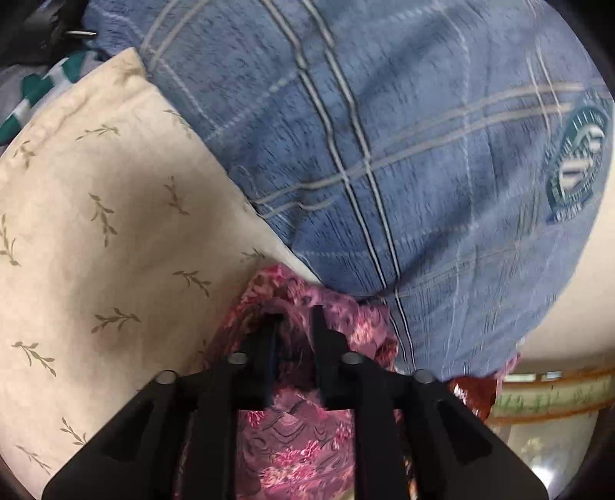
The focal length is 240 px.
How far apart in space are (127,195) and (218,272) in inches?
2.95

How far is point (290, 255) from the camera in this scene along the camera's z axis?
0.205 meters

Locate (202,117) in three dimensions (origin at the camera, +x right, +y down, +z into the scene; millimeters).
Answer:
(-59, -83, 120)

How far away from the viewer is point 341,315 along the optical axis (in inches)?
8.83

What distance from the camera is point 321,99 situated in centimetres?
10.8

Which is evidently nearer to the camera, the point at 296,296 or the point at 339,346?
the point at 339,346

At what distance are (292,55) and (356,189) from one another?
9.4 centimetres

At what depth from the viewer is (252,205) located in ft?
0.563

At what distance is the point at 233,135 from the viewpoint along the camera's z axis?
0.129 m

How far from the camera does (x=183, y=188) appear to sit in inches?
5.00

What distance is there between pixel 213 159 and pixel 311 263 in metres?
0.122

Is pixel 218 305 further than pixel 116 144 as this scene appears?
Yes

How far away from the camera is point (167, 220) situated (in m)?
0.118

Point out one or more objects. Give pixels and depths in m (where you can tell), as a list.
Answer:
- cream pillow (96, 230): 0.084 m
- green round badge (580, 162)
- blue plaid blanket (384, 153): 0.129 m

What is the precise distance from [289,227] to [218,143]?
0.083m

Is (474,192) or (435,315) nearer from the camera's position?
(474,192)

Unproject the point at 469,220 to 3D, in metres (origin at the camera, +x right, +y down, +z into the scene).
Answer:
(0.143, -0.027, 0.159)

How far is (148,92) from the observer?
100 mm
